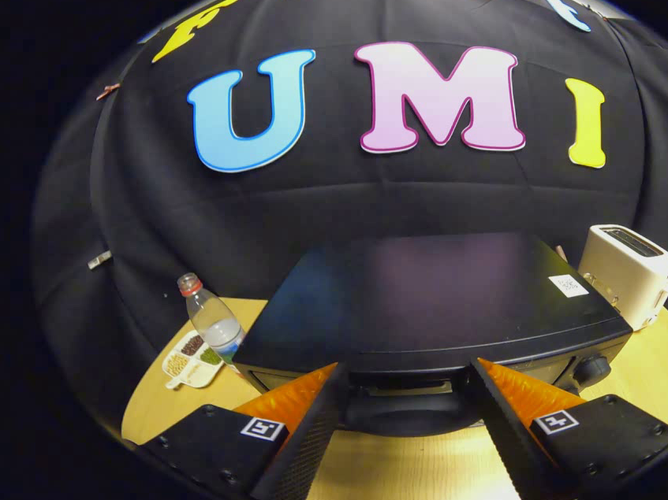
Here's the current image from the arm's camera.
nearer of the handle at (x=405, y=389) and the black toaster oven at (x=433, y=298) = the handle
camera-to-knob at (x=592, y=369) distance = 3in
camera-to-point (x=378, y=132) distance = 17in
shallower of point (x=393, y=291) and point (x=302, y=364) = point (x=302, y=364)
